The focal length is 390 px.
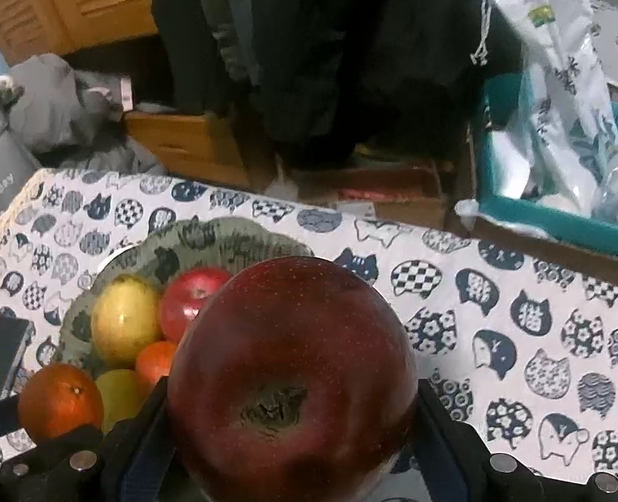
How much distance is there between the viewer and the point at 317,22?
39.6 centimetres

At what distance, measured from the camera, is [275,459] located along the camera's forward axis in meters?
0.07

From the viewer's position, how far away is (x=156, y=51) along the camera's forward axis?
2.707 feet

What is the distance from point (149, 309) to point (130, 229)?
0.500ft

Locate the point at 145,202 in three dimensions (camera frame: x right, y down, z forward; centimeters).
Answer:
(-17.7, -5.6, 39.4)

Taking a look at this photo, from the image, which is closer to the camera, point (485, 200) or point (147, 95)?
point (485, 200)

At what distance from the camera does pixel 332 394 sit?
0.252 feet

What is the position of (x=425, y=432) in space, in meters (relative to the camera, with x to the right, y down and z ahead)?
(0.030, 0.046, 0.088)

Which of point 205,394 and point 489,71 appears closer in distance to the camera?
point 205,394

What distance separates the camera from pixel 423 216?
0.64 meters

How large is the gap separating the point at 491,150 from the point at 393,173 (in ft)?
1.06

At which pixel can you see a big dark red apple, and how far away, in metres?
(293, 389), 0.077 metres

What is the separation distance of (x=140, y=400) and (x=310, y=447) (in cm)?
20.3

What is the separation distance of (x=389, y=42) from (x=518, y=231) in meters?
0.30

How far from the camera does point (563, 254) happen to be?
381mm

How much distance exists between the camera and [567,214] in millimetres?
343

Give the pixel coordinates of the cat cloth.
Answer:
[560, 395]

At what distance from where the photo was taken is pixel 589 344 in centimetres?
24.2

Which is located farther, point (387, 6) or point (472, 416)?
point (387, 6)
